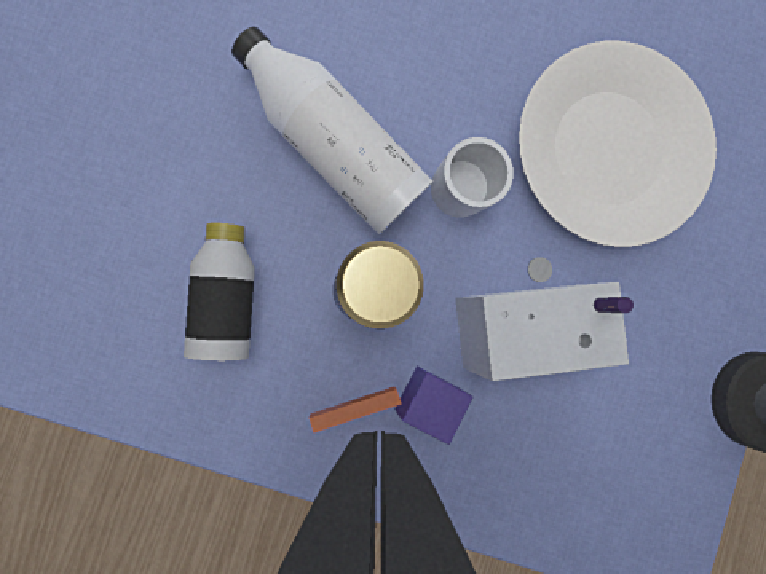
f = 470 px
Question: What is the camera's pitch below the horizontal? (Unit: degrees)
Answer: 83

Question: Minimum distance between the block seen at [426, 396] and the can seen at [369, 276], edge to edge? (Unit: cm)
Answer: 5.4

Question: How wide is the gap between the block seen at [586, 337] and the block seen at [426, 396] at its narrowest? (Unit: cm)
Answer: 1.7

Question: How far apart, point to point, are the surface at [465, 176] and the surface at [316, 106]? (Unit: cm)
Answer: 14.4

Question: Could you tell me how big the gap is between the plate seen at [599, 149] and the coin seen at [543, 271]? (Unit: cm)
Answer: 3.2

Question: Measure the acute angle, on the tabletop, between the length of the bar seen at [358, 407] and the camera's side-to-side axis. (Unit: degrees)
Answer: 17

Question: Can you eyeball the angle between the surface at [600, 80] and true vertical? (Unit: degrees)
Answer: 67

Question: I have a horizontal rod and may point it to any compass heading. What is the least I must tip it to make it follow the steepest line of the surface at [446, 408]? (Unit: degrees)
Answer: 0

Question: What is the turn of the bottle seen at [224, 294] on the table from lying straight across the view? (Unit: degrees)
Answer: 87

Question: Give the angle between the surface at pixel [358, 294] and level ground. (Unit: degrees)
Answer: 0

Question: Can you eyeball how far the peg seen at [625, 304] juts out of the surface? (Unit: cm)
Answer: 3.0

